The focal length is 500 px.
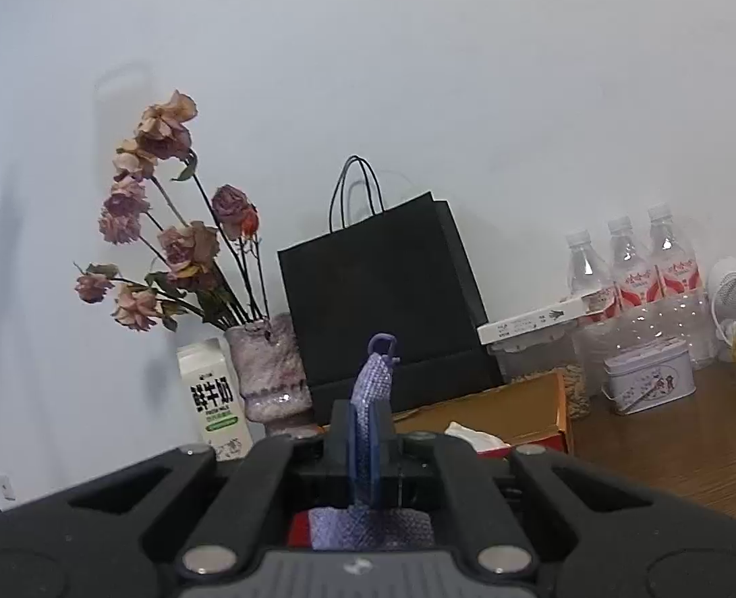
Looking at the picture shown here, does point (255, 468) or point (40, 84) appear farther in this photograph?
point (40, 84)

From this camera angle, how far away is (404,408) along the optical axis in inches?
25.44

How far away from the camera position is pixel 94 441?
1065 millimetres

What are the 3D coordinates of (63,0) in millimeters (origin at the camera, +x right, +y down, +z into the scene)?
(-884, -868, 1066)

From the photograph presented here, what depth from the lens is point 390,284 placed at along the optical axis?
0.647 m

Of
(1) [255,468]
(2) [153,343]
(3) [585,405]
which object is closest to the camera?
(1) [255,468]

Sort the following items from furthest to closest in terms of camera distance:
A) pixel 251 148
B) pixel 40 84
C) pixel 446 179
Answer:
1. pixel 40 84
2. pixel 251 148
3. pixel 446 179

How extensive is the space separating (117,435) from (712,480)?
3.690 feet

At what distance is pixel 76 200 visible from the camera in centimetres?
103.3

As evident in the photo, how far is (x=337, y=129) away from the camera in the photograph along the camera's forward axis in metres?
0.781

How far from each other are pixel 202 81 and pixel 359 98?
1.134ft

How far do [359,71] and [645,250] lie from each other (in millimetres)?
520

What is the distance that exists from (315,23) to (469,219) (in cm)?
44.3

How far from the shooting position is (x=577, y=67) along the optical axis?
635mm

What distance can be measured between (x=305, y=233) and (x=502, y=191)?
32.3cm

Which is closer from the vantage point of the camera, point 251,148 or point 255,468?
point 255,468

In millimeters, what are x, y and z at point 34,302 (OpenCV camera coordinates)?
(-889, 10, 1125)

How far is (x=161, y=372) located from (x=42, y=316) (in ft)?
1.541

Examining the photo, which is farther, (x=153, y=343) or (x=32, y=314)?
(x=32, y=314)

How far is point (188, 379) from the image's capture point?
2.316ft

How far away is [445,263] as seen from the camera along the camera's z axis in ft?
1.998

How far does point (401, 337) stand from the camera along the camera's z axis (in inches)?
25.40

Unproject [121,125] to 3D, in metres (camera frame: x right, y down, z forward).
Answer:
(-0.546, -0.384, 0.968)
